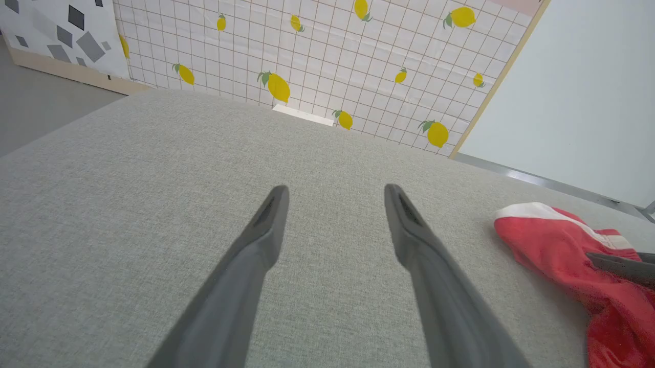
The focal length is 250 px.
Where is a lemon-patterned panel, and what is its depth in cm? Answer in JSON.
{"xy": [307, 50], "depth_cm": 77.9}
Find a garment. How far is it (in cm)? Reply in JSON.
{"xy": [552, 240], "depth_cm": 21.8}
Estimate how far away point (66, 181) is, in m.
0.206
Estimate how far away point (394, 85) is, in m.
0.804
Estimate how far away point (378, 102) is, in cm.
84.5
